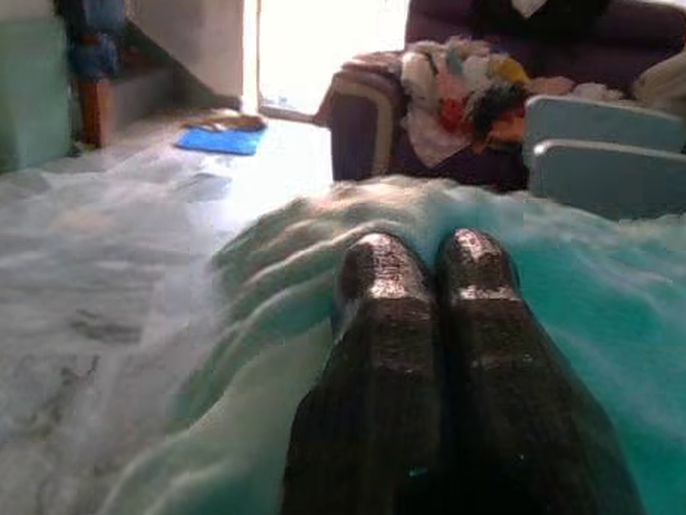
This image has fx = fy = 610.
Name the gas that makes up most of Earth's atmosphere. Nitrogen
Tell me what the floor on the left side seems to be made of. Polished stone, possibly marble
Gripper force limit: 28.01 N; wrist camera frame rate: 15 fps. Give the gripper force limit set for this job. 28.01 N
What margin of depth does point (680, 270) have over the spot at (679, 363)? about 3.6 centimeters
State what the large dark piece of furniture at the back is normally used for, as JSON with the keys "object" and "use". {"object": "sofa", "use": "sitting or lounging"}
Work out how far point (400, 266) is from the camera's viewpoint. about 8.8 centimeters
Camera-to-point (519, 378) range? about 6.1 centimeters
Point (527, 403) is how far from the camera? about 5.9 centimeters
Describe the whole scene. The view looks past two dark gripper fingers over a soft teal and pale fabric lying on a shiny, grey-and-white floor. Behind it is a dark sofa with a heap of mixed clothes or cloths on it, next to some pale blue-green panels. Bright light comes in through an opening at the back, and a flat blue item lies on the floor near it.
